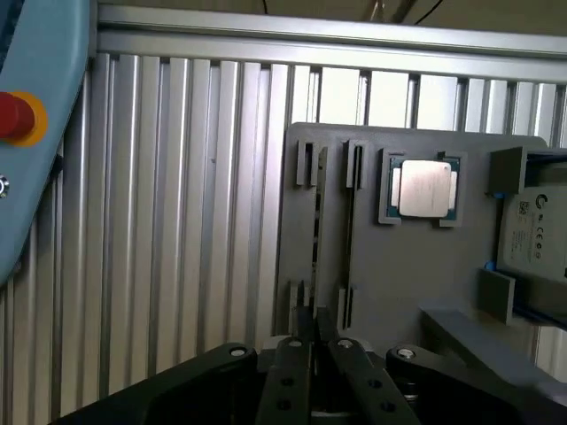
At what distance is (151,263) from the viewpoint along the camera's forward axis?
28.3 centimetres

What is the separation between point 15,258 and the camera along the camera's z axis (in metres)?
0.250

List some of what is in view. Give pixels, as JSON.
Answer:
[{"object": "ram", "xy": [318, 227]}]

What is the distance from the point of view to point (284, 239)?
27.8 centimetres

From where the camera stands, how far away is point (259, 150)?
0.281m

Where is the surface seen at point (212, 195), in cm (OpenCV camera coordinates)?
(-5.7, -1.7, 28.3)

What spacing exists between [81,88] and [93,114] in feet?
0.073

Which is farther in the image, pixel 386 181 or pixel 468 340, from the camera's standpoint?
pixel 386 181

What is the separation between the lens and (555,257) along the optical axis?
216mm

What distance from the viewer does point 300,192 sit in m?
0.275

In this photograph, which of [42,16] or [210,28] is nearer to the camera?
[42,16]

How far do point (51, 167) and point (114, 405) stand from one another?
227 millimetres

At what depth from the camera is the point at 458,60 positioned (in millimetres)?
276

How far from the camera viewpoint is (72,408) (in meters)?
0.286

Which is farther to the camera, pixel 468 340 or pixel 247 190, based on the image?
pixel 247 190

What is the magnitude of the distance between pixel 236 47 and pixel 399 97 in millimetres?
135

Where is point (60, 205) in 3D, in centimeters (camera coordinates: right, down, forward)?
(-18.0, -0.9, 28.1)

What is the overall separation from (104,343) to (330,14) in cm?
110.1
